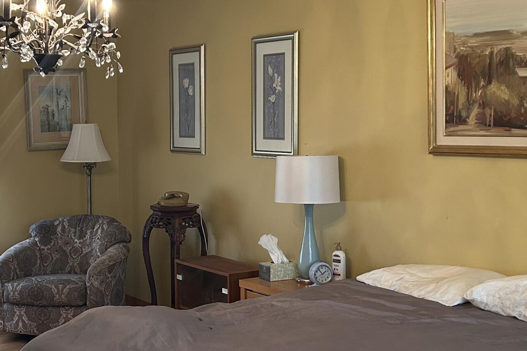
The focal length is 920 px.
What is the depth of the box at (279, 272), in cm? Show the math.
Edge pixels: (258, 272), (296, 270)
Real size ≈ 21.4 cm
Apparent size = sqrt((296 - 258)^2 + (272 - 270)^2) = 38 px
Distance = focal length * real size / apparent size = 920 * 21.4 / 38 = 518.1 cm
